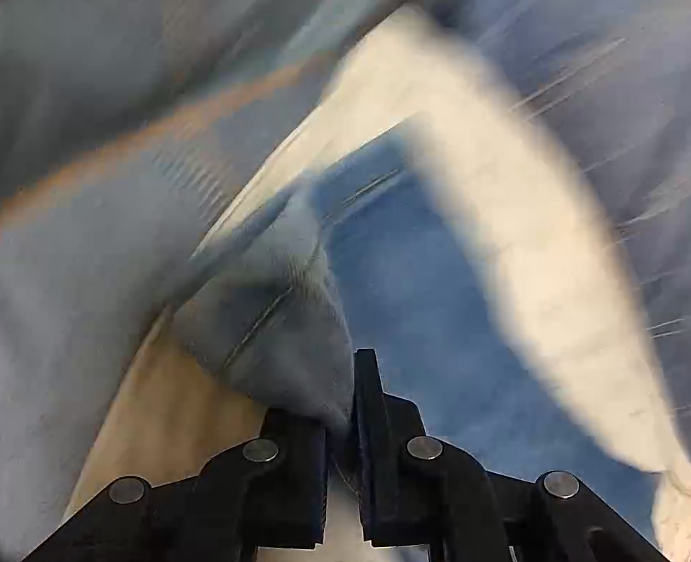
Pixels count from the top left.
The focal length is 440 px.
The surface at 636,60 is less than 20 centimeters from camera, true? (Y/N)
N

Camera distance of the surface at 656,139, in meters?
0.341

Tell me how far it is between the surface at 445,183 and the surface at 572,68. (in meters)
0.207

